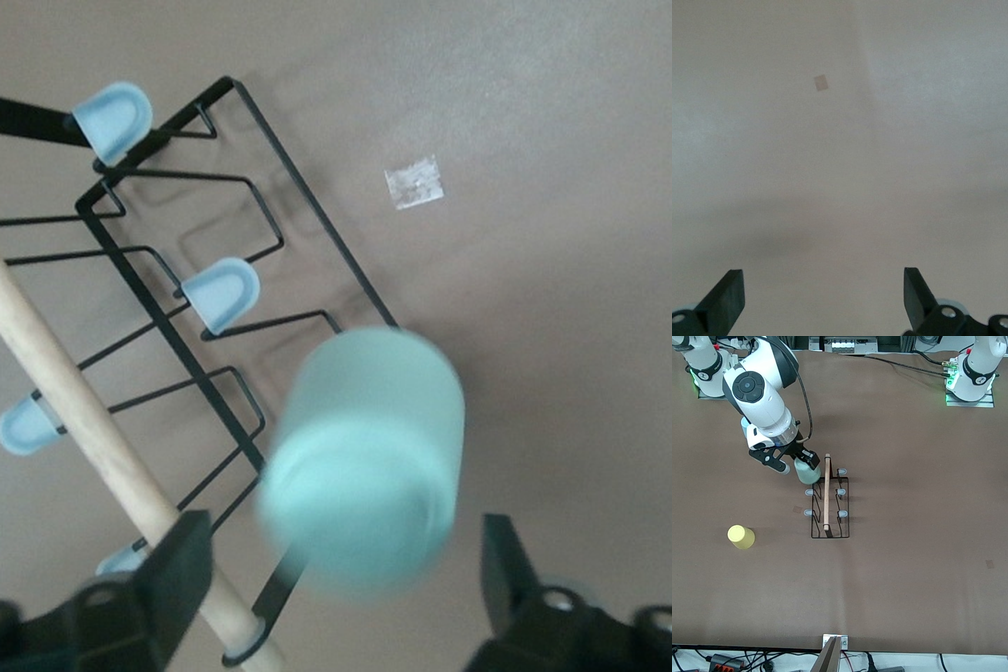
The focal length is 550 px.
Query: What's the distance from the claw tips to the mint cup @ (367, 457) (millimeters)? Tell me briefly.
Result: Measured from the fingertips, the mint cup @ (367, 457) is 33 mm away.
